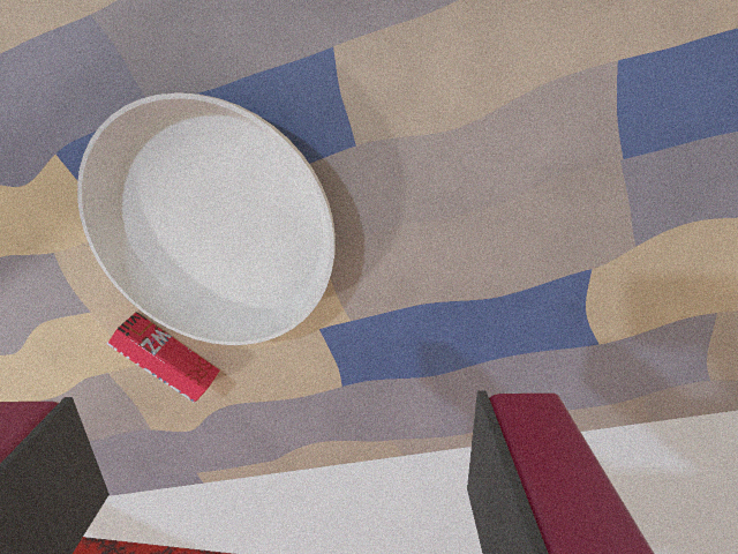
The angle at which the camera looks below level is 62 degrees.
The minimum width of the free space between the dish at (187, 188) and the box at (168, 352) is 2.1 cm.
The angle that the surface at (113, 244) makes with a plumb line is 28 degrees.
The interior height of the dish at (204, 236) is 1.4 cm.
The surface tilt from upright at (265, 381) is 90 degrees.
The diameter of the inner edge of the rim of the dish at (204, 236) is 10.8 cm.
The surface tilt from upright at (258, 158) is 90 degrees.
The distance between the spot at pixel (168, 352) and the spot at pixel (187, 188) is 9.0 cm.
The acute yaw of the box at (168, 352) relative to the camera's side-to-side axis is 40 degrees.
